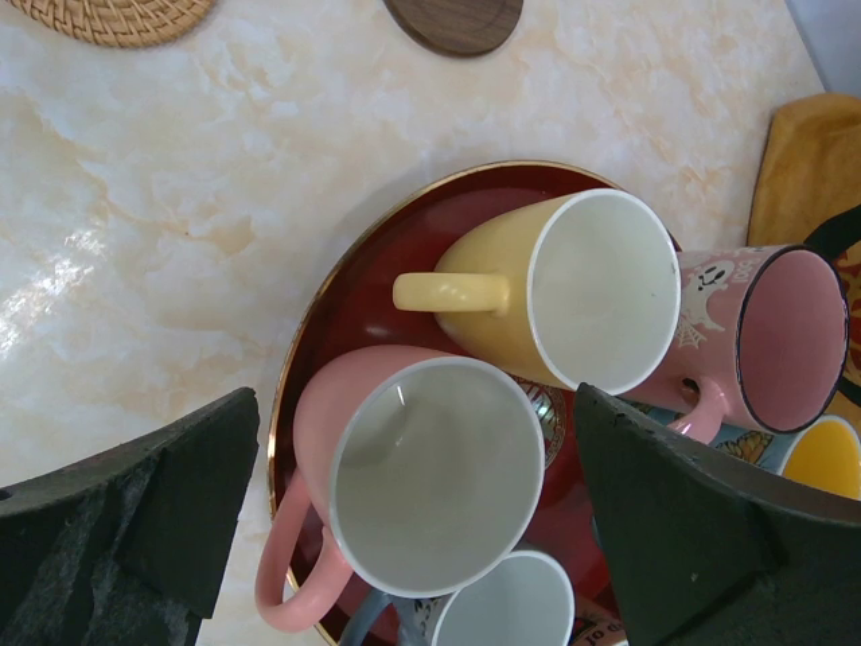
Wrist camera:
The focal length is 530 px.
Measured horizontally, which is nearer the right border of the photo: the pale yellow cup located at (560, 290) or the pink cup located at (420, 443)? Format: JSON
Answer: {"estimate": "the pale yellow cup"}
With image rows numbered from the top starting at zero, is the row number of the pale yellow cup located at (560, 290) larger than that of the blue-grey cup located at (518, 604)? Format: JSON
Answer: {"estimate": "no"}
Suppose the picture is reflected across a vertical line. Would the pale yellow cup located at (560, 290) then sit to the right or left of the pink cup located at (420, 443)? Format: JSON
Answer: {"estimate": "left"}
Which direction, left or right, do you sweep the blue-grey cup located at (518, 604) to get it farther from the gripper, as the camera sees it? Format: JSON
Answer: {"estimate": "right"}
